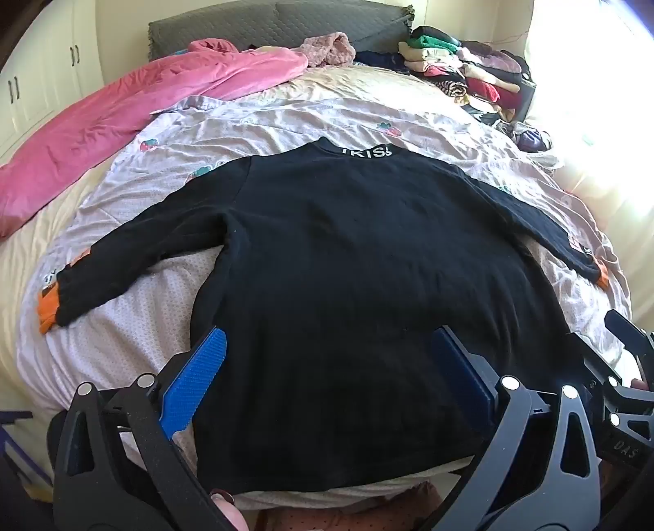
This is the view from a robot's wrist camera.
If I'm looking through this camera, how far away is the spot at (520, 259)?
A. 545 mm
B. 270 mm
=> B
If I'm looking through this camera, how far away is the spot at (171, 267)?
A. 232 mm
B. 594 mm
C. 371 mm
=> A
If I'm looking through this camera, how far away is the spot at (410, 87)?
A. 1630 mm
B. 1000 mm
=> B
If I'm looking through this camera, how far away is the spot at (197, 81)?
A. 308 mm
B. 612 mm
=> B
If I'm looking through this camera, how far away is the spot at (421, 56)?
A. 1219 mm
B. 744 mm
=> A
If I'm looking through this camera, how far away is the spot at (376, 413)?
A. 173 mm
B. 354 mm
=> A
